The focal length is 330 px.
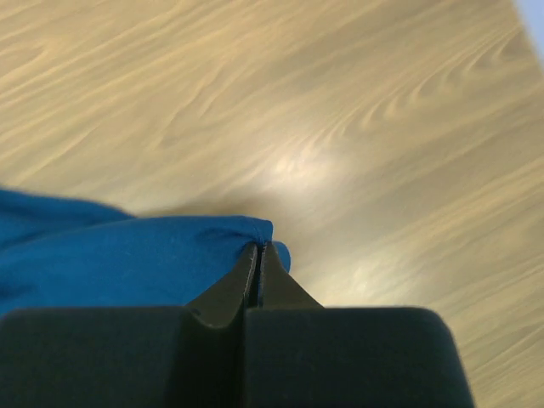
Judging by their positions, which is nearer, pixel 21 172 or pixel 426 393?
pixel 426 393

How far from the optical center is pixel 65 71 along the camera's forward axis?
252 millimetres

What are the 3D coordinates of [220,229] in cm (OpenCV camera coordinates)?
(-3.9, 1.7, 24.1)

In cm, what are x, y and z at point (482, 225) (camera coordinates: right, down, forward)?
(17.1, 1.6, 27.1)

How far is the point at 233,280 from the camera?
10.0 centimetres

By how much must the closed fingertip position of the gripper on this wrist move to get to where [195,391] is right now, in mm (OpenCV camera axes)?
(-4, 4, -107)

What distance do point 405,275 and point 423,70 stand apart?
0.548 feet

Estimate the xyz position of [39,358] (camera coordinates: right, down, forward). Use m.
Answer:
(-0.022, 0.015, 0.031)

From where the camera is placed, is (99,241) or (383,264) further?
(383,264)

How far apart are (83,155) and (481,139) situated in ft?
1.04

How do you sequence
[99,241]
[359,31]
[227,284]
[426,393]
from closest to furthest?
[426,393] < [227,284] < [99,241] < [359,31]

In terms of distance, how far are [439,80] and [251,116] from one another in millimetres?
156

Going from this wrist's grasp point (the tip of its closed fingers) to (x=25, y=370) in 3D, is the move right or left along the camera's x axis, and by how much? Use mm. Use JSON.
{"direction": "left", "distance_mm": 17}

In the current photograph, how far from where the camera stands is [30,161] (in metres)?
0.25

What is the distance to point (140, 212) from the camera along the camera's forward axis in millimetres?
256

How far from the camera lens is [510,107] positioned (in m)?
0.27

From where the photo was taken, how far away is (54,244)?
0.789 ft

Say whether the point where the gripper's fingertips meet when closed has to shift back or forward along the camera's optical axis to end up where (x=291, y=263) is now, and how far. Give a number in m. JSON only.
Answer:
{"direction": "forward", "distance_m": 0.113}

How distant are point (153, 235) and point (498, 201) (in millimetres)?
276

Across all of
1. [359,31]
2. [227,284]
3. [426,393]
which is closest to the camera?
[426,393]

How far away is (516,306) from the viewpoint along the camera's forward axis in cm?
27.3

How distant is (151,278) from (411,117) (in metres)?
0.24

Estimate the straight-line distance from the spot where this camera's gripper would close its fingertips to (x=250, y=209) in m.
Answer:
0.11

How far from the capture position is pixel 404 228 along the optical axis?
0.27 meters

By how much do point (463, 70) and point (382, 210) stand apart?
0.439ft

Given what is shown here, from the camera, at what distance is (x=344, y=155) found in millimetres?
265
